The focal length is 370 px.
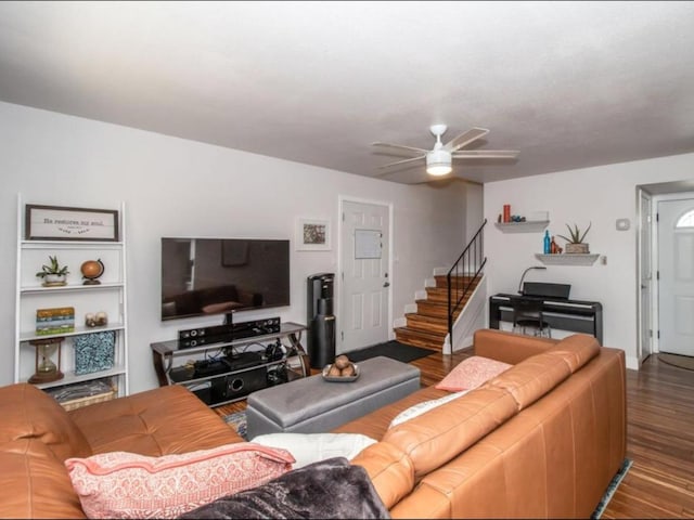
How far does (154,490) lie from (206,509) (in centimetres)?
21

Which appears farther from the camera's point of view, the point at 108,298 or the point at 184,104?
the point at 108,298

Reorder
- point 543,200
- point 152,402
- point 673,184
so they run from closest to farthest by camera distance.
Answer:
1. point 152,402
2. point 673,184
3. point 543,200

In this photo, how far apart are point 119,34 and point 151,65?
30 cm

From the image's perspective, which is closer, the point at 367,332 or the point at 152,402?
the point at 152,402

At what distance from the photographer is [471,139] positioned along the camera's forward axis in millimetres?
2586

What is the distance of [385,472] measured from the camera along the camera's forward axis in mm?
977

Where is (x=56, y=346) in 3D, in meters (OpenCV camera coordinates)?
(-2.22, 0.66, 2.85)

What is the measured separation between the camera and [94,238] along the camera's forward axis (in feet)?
9.66

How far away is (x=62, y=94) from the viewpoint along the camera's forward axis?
2533mm

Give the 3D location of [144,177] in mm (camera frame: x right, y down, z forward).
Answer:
(-1790, -734, 3287)

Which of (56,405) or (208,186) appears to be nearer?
(56,405)

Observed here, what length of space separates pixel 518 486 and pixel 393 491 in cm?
45

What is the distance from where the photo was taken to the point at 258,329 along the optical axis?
12.2ft

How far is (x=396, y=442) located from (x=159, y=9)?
1965 millimetres

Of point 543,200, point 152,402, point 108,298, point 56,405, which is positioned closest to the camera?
point 56,405

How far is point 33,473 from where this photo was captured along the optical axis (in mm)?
1067

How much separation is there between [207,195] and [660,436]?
14.0 ft

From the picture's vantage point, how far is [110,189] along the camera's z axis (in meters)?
3.11

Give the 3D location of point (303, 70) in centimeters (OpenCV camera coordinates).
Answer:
(-25, -109, 215)

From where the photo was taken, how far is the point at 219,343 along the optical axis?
3293mm

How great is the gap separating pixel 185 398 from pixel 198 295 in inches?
49.4

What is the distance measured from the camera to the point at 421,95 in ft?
8.18
